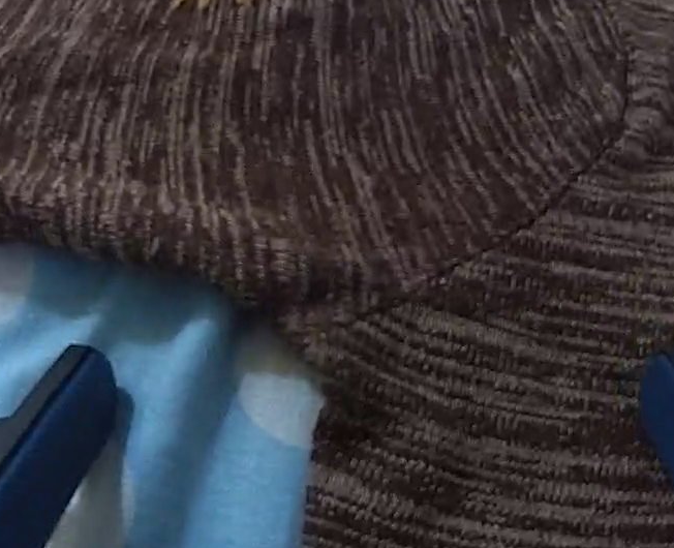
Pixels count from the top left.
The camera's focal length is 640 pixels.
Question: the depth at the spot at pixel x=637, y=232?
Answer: It's about 4.9 inches away.

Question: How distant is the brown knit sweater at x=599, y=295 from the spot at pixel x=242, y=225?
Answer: ~2.8 inches

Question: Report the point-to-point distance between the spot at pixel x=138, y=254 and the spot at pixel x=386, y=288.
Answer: Approximately 1.8 inches.

